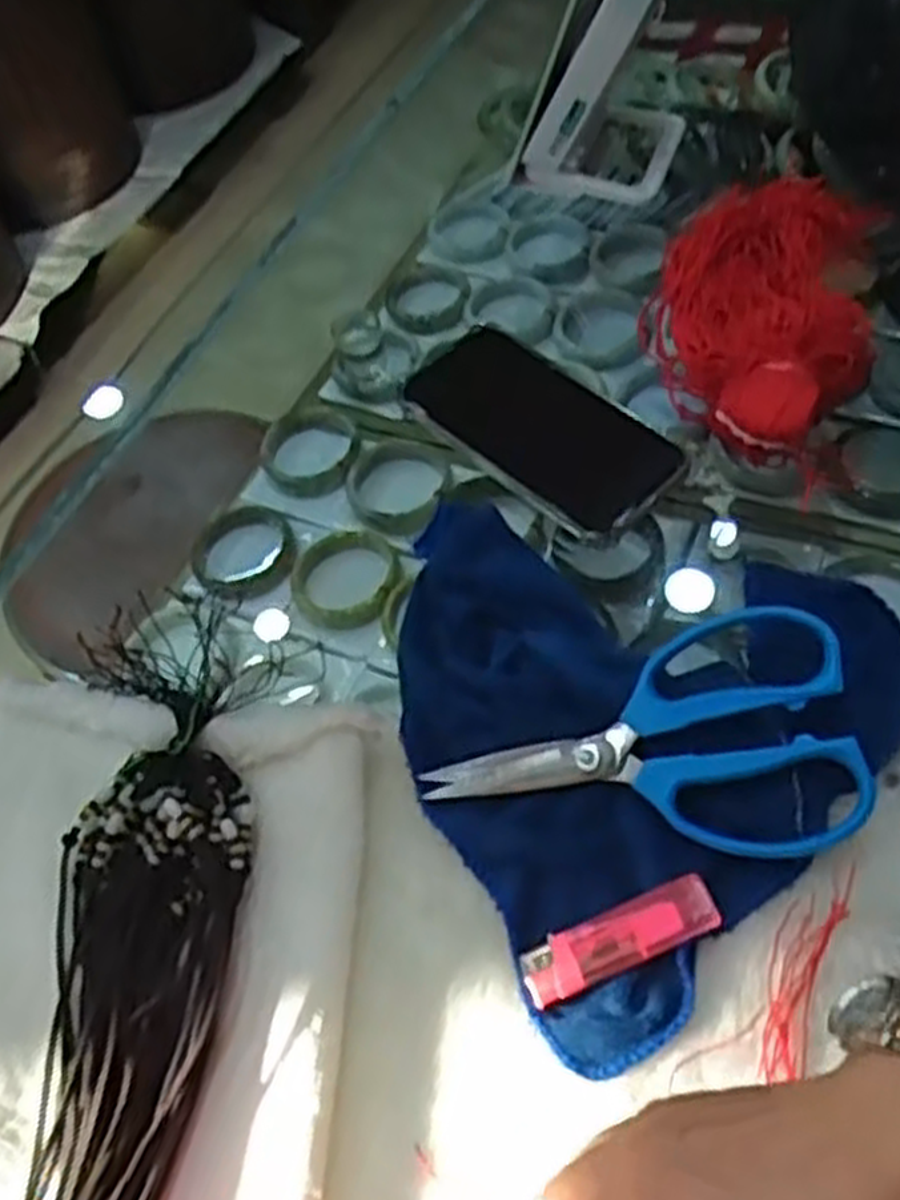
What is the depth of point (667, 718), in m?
0.452
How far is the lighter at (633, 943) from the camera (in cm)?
42.0
